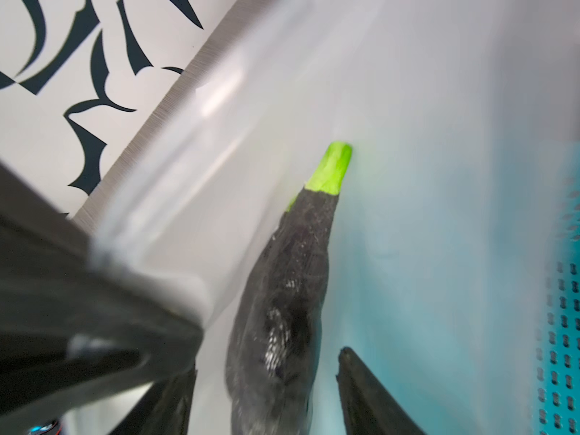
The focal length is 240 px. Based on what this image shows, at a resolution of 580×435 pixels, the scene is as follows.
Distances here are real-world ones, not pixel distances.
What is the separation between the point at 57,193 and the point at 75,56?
0.815 ft

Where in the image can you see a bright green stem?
[330,166]

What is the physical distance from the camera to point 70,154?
1.474 feet

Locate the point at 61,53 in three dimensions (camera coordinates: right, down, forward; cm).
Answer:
(-38.1, -25.5, 37.6)

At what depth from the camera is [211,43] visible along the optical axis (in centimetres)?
48.0

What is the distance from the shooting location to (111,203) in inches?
16.79

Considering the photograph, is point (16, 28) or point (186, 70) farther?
point (186, 70)

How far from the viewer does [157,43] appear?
1.572 ft

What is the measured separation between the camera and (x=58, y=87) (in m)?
0.392

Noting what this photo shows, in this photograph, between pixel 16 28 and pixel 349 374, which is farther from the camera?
pixel 16 28

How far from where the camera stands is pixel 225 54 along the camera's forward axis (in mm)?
460

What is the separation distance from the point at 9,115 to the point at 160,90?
10.17 inches

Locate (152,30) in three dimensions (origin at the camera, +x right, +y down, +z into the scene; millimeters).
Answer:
(-273, -343, 460)

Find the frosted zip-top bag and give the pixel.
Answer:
(425,113)

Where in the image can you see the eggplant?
[285,301]

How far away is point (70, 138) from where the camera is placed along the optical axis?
1.438ft

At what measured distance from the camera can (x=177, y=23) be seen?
0.489 m

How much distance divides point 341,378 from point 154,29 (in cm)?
61.8

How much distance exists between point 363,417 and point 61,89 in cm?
59.5

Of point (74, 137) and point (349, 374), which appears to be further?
point (74, 137)
